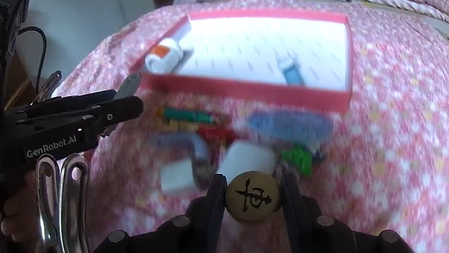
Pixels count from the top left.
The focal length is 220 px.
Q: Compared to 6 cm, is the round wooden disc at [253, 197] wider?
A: no
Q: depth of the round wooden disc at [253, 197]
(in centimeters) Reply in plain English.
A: In camera coordinates, the round wooden disc at [253, 197] has a depth of 10.8 cm.
